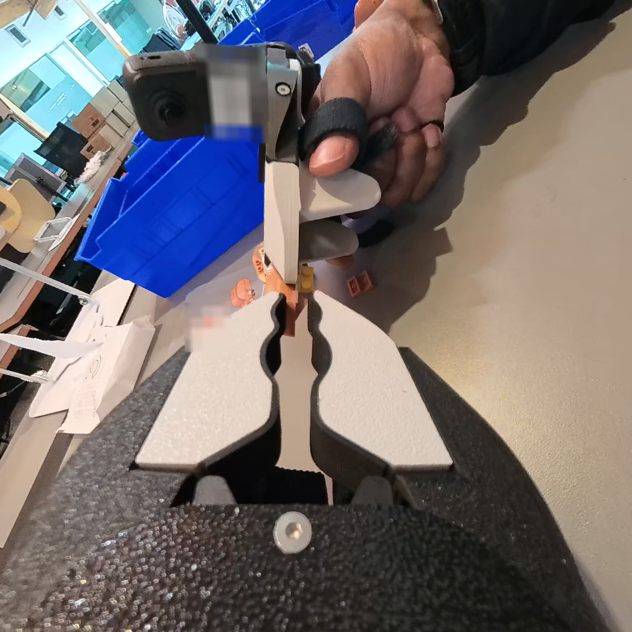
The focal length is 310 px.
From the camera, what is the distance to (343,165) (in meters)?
0.155

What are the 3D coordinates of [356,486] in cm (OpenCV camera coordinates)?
(0.9, 3.9, 7.0)

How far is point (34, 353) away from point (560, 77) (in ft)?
6.399

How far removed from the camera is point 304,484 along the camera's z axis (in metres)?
0.173

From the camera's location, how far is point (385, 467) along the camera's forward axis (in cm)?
6.3

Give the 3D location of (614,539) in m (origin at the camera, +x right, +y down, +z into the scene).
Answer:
(0.101, 0.077, 0.111)

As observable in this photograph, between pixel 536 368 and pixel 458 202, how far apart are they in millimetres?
126

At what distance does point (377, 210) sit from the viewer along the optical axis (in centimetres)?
26.0

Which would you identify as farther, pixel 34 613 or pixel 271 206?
pixel 271 206

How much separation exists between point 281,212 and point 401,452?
11.4 centimetres

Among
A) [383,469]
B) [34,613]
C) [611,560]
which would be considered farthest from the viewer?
[611,560]

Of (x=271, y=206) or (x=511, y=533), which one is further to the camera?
(x=271, y=206)

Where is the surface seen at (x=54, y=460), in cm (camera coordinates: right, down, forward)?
(-29.6, 16.3, 32.8)

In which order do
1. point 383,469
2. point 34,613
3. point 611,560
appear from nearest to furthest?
1. point 34,613
2. point 383,469
3. point 611,560

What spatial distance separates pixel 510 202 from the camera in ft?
0.657

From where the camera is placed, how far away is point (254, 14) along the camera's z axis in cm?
68.4

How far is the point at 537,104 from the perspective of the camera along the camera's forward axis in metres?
0.229

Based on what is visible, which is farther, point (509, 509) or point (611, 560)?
point (611, 560)

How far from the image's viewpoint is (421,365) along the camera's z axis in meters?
0.090

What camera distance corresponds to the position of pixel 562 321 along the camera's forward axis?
0.153 meters

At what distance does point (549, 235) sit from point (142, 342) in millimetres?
361

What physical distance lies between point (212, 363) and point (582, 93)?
0.936 ft

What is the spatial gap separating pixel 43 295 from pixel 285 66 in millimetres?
1795
